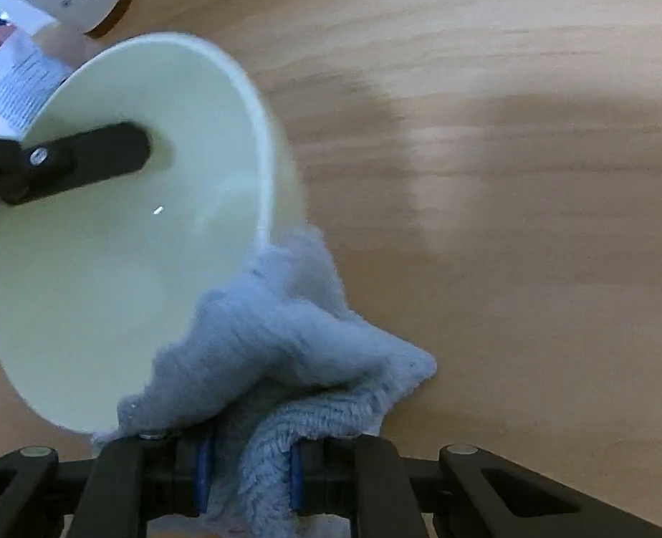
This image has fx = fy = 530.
What's nearer the camera in this picture, the surface at (448, 294) or the surface at (44, 516)?
The surface at (44, 516).
Estimate the distance from the camera to the surface at (525, 412). Give it in cm.
About 15.6 centimetres.
Estimate how far from the lens the surface at (541, 335) is. Give it in cm.
About 16.2 centimetres.
i need the depth for the surface at (490, 213)
Give it in cm.
About 18.3 centimetres.
